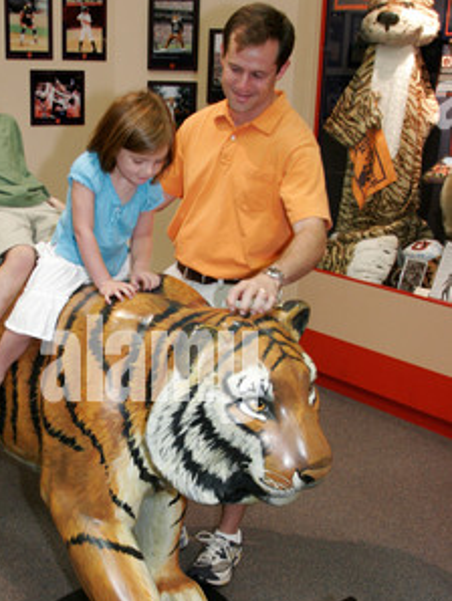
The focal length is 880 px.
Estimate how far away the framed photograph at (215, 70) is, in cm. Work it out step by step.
Endpoints: (214, 28), (214, 103)
Physical span ≈ 37.1 cm
Apparent span = 103 - 28 = 75 px
Depth = focal length · physical span / apparent span = 880 · 37.1 / 75 = 435.3 cm
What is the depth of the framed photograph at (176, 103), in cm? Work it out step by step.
Endpoints: (147, 87), (197, 87)
Physical span ≈ 25.0 cm
Apparent span = 197 - 147 = 50 px
Depth = focal length · physical span / apparent span = 880 · 25.0 / 50 = 440.0 cm
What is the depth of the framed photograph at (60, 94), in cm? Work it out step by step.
Endpoints: (57, 70), (57, 126)
Physical span ≈ 27.6 cm
Apparent span = 126 - 70 = 56 px
Depth = focal length · physical span / apparent span = 880 · 27.6 / 56 = 433.7 cm
